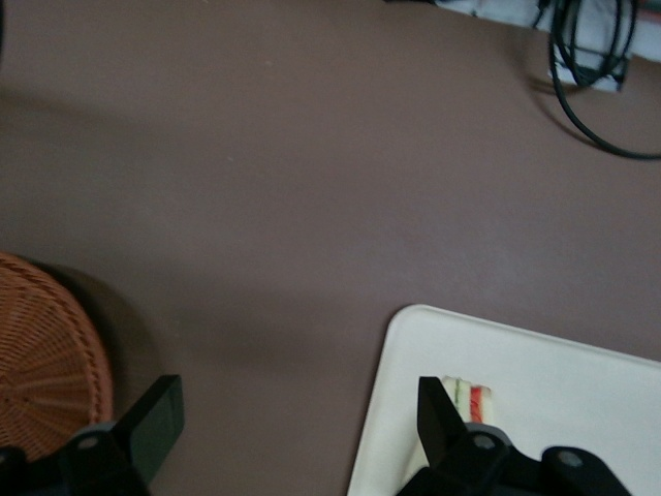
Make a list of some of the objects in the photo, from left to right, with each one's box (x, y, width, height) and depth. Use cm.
brown wicker basket: [0, 252, 113, 208]; 40.7 cm
white tray: [348, 305, 313, 191]; 41.1 cm

